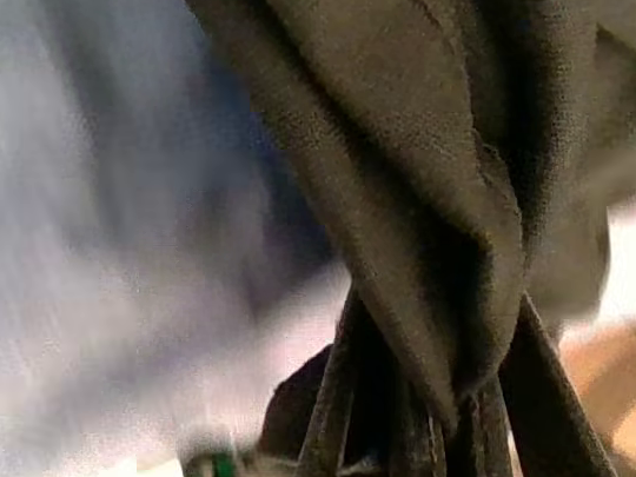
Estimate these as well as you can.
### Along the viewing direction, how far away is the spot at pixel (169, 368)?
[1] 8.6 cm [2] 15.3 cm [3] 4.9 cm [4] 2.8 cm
2

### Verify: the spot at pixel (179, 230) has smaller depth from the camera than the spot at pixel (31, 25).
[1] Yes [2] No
2

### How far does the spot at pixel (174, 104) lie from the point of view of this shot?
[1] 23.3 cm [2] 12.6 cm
2

